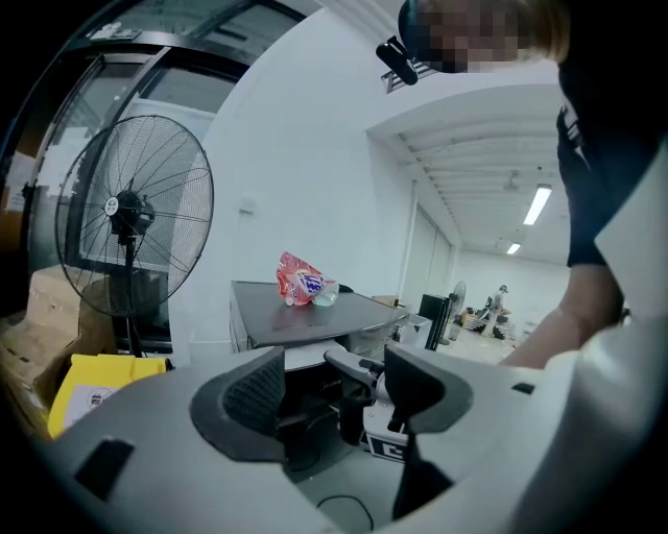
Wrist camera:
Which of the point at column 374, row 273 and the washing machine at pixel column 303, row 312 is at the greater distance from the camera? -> The point at column 374, row 273
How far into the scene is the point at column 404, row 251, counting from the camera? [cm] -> 208.2 centimetres
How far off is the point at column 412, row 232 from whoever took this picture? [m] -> 2.105 metres
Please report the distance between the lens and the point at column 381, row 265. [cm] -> 177.9 centimetres
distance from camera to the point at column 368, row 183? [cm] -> 146.0 centimetres
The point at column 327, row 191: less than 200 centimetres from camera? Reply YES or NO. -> YES
